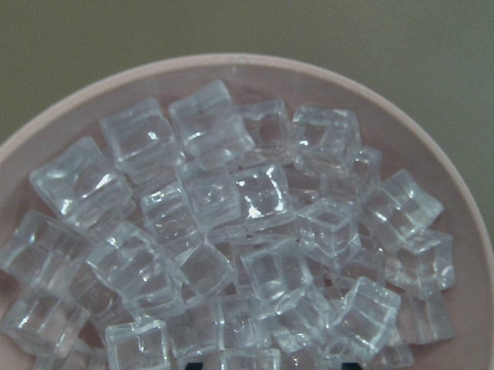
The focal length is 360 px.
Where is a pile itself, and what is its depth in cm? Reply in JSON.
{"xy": [266, 253], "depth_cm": 15.4}
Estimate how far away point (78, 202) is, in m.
0.122
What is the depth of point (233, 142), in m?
0.131
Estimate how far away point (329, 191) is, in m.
0.153
